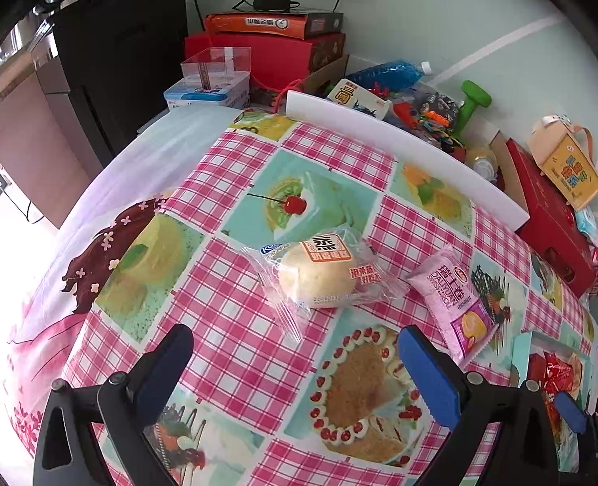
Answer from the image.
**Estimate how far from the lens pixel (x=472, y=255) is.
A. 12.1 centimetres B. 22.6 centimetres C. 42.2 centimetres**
B

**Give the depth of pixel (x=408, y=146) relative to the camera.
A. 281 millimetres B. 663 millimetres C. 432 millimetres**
A

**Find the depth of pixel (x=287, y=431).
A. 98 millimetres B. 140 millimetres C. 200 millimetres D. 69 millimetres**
B

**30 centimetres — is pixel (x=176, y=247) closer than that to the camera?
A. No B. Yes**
B

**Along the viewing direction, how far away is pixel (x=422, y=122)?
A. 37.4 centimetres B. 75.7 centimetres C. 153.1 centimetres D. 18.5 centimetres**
A

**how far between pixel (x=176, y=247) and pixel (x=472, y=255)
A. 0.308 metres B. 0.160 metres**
A

